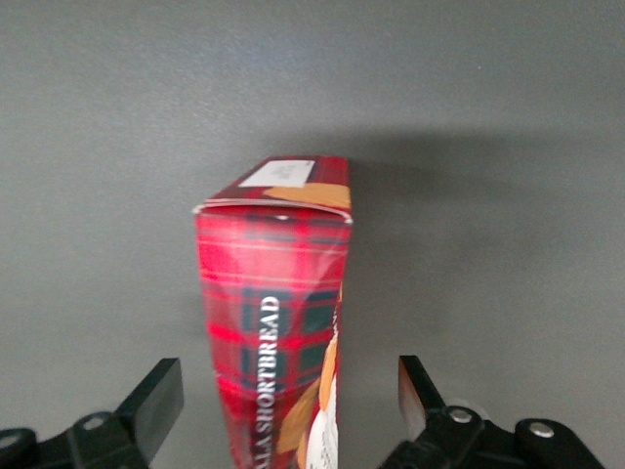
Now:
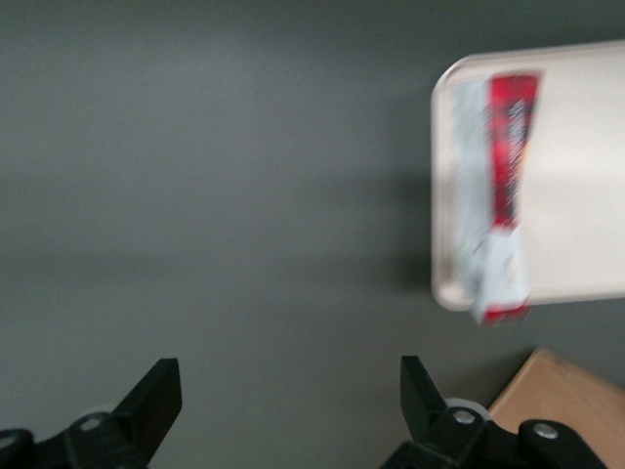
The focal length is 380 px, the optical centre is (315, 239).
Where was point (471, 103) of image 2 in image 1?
out of view
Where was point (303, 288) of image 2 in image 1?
out of view
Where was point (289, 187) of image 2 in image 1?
[595, 358]
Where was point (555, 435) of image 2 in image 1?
on the gripper
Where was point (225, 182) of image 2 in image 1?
[479, 347]
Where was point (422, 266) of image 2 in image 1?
out of view
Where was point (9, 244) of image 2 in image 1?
hidden
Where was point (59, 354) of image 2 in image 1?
out of view
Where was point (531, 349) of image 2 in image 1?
out of view
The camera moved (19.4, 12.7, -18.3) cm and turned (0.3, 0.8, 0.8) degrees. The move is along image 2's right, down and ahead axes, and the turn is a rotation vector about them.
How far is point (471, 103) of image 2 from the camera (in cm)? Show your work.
Match in image 1: out of view, so can't triangulate
Depth by eye ≈ 37.9 cm
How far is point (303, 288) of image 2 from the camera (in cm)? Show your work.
Match in image 1: out of view, so can't triangulate
Depth by eye ≈ 44.8 cm
